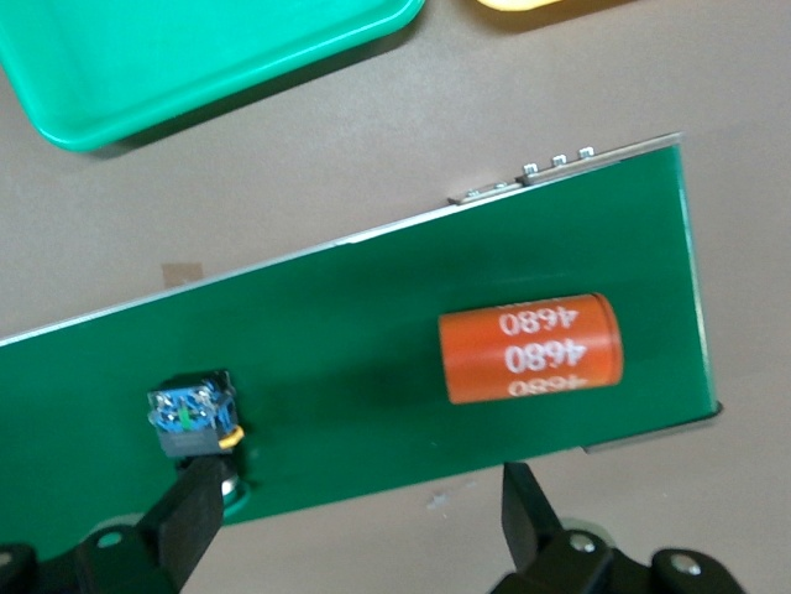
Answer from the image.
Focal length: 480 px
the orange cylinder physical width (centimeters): 4
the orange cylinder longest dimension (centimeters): 8
